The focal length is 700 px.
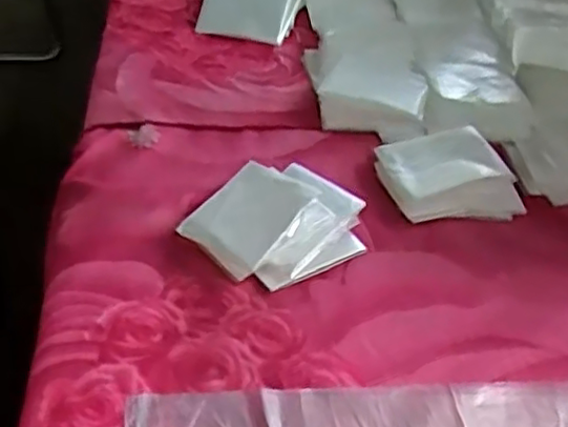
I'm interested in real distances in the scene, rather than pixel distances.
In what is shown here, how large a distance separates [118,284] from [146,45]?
278 mm

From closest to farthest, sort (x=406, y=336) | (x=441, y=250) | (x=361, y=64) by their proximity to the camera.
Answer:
(x=406, y=336) < (x=441, y=250) < (x=361, y=64)

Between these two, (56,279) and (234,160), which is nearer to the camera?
(56,279)

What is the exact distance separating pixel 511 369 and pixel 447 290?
0.065 m

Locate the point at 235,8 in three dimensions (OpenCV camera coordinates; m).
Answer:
(-0.046, -0.193, 0.652)

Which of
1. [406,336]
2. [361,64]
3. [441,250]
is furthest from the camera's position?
[361,64]

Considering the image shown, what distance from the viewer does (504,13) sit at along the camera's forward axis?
2.114ft

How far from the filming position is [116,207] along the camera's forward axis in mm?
495

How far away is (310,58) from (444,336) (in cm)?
30.5

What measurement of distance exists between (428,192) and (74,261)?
0.828 ft

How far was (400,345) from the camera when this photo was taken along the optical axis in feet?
1.442

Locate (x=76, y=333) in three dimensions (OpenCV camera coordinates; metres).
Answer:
(-0.127, 0.073, 0.425)

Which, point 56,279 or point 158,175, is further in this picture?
point 158,175

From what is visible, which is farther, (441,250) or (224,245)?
(441,250)

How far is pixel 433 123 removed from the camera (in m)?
0.570

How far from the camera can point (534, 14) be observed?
646 mm

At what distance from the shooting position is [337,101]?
56.9cm

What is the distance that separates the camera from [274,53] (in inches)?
25.61

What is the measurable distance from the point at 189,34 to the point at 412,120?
0.771 feet

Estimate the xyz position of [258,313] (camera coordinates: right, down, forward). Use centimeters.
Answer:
(-1.6, 6.3, 44.3)

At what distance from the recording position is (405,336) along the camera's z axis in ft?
1.459

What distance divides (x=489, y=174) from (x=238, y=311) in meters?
0.212

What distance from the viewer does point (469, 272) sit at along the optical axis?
48.7cm
